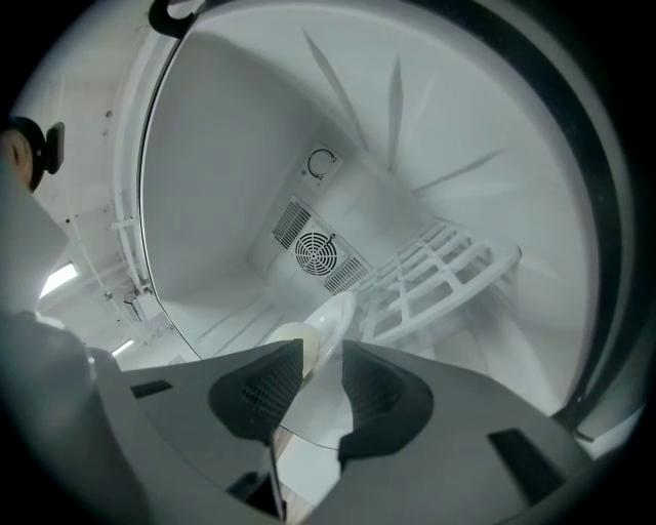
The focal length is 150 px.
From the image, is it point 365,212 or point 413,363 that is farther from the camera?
point 365,212

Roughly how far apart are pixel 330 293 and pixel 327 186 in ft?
0.640

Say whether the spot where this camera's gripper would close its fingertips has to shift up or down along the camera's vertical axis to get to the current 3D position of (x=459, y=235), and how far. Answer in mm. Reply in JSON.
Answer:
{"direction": "up", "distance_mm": 76}

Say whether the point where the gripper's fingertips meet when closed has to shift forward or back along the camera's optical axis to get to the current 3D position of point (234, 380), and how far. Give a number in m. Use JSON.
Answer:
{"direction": "back", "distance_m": 0.057}

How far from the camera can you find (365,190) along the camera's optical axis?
0.210m

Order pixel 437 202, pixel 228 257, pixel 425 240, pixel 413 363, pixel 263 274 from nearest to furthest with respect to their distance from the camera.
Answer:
pixel 413 363, pixel 437 202, pixel 425 240, pixel 228 257, pixel 263 274

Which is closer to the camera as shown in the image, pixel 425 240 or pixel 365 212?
pixel 425 240

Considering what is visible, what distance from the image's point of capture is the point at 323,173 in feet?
0.725

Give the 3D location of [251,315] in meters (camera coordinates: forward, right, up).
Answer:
(0.299, -0.155, -0.109)

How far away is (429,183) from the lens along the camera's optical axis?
94 mm

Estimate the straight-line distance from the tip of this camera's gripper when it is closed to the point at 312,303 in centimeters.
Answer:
22.5

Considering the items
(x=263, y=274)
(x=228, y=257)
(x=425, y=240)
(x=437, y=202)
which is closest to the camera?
(x=437, y=202)

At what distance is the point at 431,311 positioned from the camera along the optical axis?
7.4cm

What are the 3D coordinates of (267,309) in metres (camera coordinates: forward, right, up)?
(0.331, -0.132, -0.103)

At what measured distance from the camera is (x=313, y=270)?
0.287 m

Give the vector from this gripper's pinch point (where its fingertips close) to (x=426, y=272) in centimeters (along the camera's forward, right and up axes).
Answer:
(0.1, 8.6, 4.6)

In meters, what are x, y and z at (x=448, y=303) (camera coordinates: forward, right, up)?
(0.067, 0.064, -0.020)

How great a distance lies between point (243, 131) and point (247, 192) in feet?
0.311

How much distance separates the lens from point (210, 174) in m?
0.138

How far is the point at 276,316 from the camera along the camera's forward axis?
0.334m

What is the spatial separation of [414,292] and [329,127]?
230 mm

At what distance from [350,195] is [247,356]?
22.8 centimetres

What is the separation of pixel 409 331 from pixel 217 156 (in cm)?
23.1

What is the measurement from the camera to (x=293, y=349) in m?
0.096

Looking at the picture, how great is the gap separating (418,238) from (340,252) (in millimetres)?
123

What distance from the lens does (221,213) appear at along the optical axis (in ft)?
0.656

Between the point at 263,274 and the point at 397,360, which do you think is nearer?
the point at 397,360
